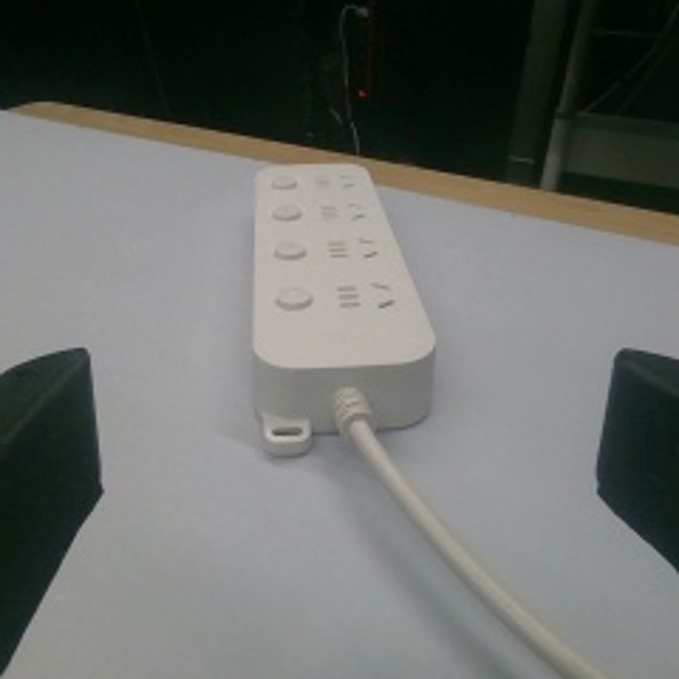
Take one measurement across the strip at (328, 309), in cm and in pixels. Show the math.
Physical size ~ 6.8 cm
Endpoints: (253, 309), (425, 309)
Size in pixels = 425 - 253 = 172 px
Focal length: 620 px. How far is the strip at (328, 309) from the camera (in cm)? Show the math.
Depth = focal length * physical size / size in pixels = 620 * 6.8 / 172 = 24.5 cm
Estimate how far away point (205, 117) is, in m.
1.667
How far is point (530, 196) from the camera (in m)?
0.456
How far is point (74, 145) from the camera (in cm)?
52.2
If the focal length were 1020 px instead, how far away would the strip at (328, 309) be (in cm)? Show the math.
Depth = focal length * physical size / size in pixels = 1020 * 6.8 / 172 = 40.3 cm
